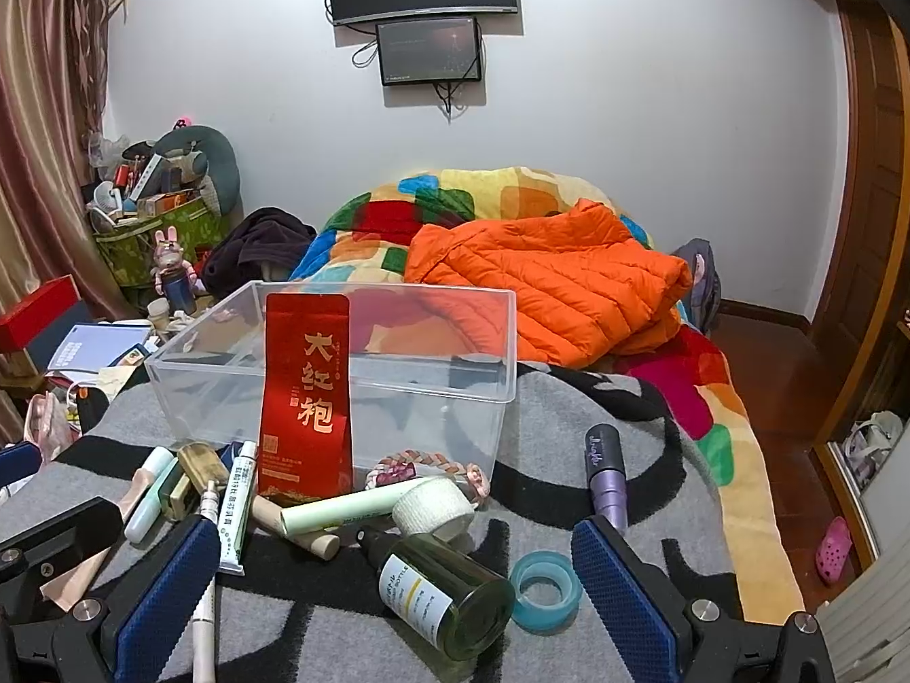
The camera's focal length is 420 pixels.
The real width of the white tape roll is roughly 3.7 cm.
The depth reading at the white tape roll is 20.5 cm.
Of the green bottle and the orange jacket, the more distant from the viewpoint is the orange jacket.
